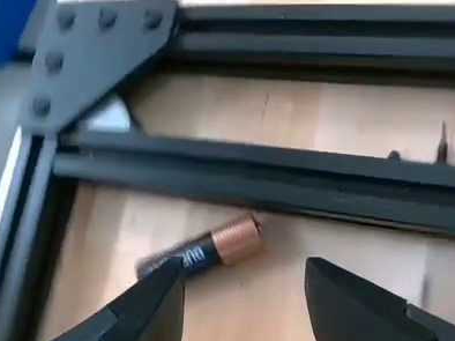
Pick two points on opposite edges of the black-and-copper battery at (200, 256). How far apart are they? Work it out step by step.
True size: about 1.2 cm
Edge pixels: (193, 238), (206, 269)
Apparent size = sqrt((206 - 193)^2 + (269 - 238)^2) = 34 px
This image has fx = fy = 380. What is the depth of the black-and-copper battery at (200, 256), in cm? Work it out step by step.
Distance from the camera = focal length * true size / apparent size = 380 * 1.2 / 34 = 13.4 cm
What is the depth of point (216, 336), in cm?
14.2
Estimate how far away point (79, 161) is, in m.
0.154
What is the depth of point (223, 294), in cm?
14.4
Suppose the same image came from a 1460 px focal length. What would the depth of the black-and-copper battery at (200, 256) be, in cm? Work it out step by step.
Distance from the camera = focal length * true size / apparent size = 1460 * 1.2 / 34 = 51.5 cm
